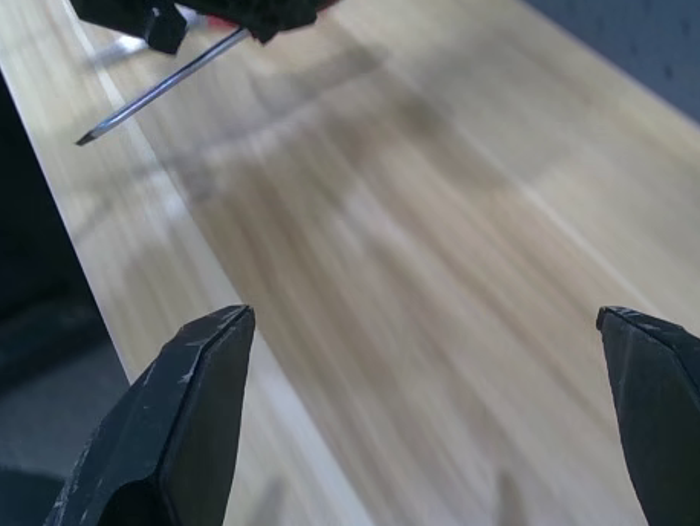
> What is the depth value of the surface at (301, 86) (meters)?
The surface at (301, 86) sits about 0.337 meters away.
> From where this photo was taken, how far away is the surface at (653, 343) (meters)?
That's 0.101 meters.
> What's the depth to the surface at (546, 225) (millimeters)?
I'd estimate 262 millimeters.
